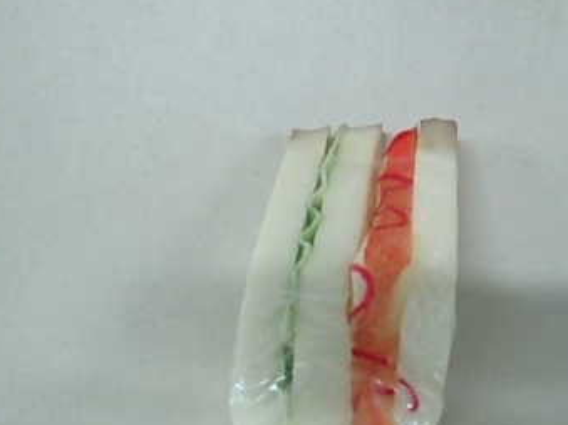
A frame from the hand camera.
1. Next: the tray at x=46, y=208 or the sandwich at x=347, y=394, which is closer to the camera?
[A] the tray
[B] the sandwich
B
2. Can you tell how far the surface at x=263, y=250 is from the camera?
[A] 8.4 centimeters
[B] 16.9 centimeters
B
3. The surface at x=238, y=305 vs the surface at x=426, y=310, which is nearer the lens?
[A] the surface at x=238, y=305
[B] the surface at x=426, y=310
B
4. Camera distance of the surface at x=466, y=181?
[A] 20.3 centimeters
[B] 43.5 centimeters
[C] 9.5 centimeters
A
